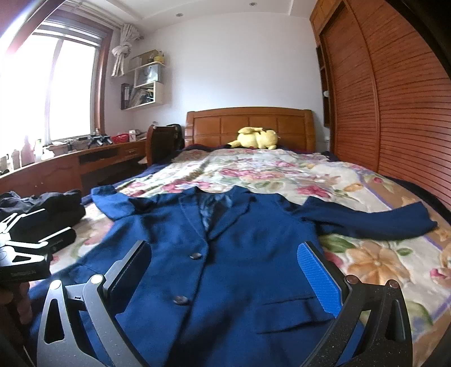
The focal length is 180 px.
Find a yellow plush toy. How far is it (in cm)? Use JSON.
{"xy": [249, 137], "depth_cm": 154.3}
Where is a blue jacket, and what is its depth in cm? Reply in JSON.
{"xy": [224, 260], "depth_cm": 28.1}
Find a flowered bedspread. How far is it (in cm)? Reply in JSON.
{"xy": [224, 172], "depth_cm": 96.6}
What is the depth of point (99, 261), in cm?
25.0
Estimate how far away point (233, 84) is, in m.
1.697
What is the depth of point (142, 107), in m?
1.868
